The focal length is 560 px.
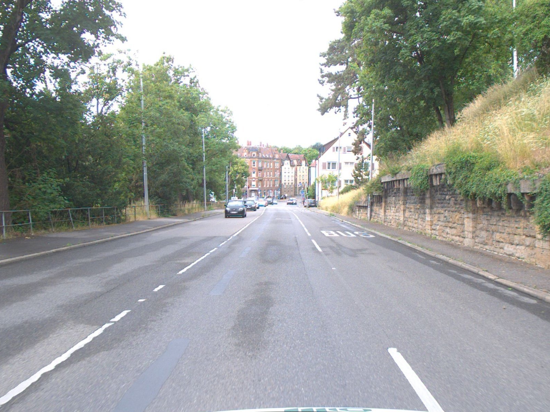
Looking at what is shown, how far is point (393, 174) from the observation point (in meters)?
28.2

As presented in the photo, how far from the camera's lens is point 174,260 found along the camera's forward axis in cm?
1372

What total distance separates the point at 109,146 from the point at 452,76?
1827cm

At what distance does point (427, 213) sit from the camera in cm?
2287

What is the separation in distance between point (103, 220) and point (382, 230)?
48.6ft

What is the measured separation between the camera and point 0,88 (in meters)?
17.1

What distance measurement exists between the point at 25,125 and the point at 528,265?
19.3 meters

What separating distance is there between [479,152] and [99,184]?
62.4ft

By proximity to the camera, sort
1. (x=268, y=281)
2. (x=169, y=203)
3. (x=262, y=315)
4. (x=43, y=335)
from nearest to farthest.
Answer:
1. (x=43, y=335)
2. (x=262, y=315)
3. (x=268, y=281)
4. (x=169, y=203)

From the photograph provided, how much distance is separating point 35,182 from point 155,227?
601 centimetres

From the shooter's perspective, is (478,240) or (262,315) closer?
(262,315)

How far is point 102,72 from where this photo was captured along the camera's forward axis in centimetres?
3519

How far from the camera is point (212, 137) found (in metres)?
73.0

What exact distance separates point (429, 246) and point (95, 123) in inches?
695

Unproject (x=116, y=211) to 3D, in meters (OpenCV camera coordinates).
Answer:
(-8.34, 0.26, 29.67)

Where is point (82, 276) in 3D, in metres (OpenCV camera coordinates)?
(-3.72, 1.31, 10.93)

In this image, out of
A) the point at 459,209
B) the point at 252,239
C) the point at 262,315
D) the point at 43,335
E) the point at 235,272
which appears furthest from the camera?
the point at 252,239

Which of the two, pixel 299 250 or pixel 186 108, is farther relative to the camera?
pixel 186 108

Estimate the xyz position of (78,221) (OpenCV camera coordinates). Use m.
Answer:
(-9.07, 0.71, 26.08)

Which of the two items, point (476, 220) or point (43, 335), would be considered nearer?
point (43, 335)

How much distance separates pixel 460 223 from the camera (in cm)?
1866

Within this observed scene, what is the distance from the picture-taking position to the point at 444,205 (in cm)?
2066

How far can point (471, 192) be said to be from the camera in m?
16.3
